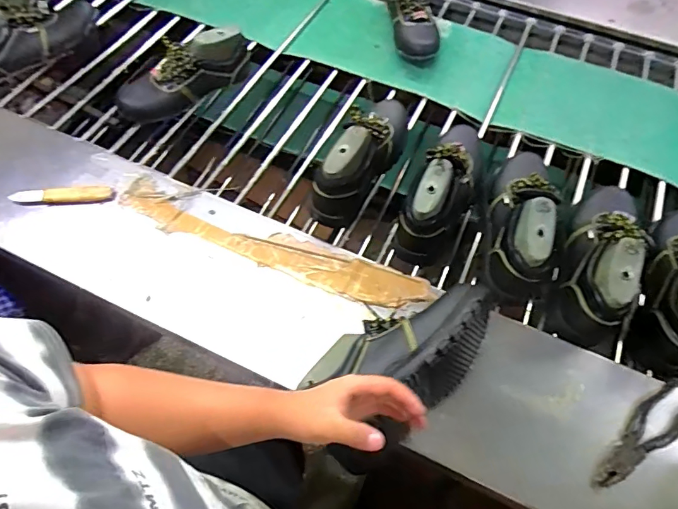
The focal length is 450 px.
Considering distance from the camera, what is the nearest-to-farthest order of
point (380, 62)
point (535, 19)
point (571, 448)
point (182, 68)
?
1. point (571, 448)
2. point (182, 68)
3. point (380, 62)
4. point (535, 19)

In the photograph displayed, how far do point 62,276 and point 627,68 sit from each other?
1.345 metres

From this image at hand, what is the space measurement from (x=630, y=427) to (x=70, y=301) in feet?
2.783

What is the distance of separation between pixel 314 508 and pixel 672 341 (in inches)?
37.62

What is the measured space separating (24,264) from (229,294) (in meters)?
0.344

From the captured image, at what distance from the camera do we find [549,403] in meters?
0.637

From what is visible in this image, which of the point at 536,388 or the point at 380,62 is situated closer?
the point at 536,388

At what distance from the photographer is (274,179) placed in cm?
148.3

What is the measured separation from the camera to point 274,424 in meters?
0.439

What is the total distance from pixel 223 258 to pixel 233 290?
0.201ft

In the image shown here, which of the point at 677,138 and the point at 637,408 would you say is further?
the point at 677,138

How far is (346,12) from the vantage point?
1.162 m

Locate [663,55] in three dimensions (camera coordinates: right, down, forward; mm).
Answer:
(811, -497, 1132)

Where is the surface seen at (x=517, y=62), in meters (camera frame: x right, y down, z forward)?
(0.424, -0.454, 1.072)

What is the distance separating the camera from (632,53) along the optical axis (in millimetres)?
1138

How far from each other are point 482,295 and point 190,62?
696mm

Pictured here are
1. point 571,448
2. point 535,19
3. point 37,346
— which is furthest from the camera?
point 535,19

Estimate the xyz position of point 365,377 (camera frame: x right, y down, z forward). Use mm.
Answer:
(26, 123, 451)

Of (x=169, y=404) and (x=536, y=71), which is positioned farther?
(x=536, y=71)

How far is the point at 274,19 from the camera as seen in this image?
45.92 inches

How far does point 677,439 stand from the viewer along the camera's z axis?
62.2 cm

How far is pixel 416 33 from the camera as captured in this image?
1.042 meters

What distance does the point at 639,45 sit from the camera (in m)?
1.134
